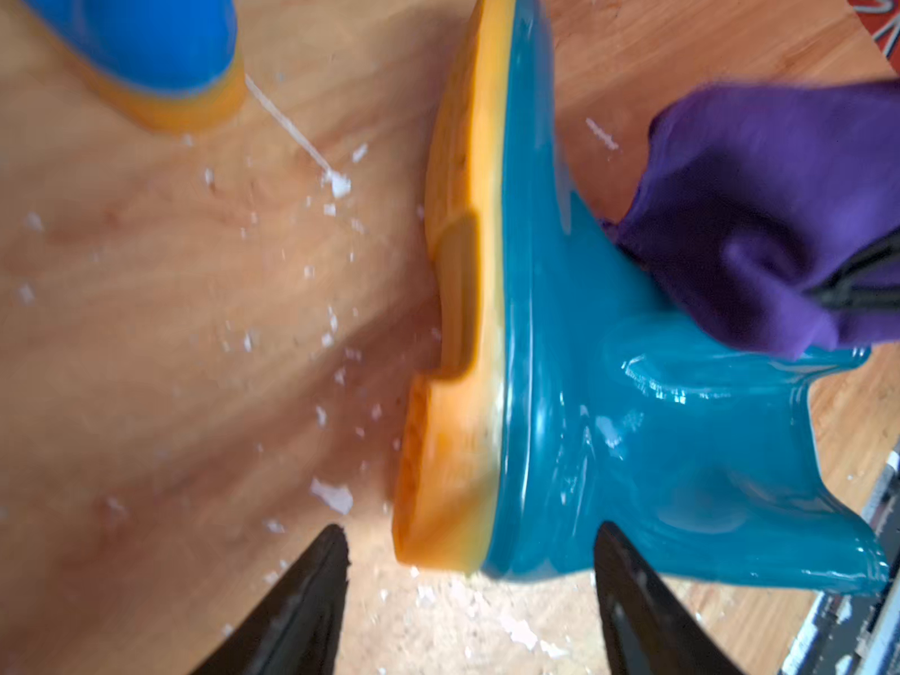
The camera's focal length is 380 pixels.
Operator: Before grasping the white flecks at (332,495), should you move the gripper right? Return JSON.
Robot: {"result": false}
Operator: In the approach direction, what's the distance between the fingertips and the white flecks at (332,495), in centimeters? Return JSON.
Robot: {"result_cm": 5.2}
